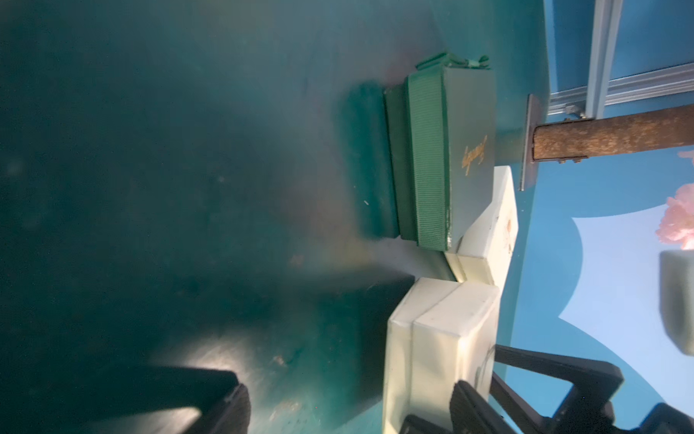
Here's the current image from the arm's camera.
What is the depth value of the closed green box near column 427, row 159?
130 mm.

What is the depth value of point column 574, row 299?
531 mm.

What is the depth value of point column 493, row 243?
195 mm.

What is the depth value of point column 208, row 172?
78 mm.

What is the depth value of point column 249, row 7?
84 mm.

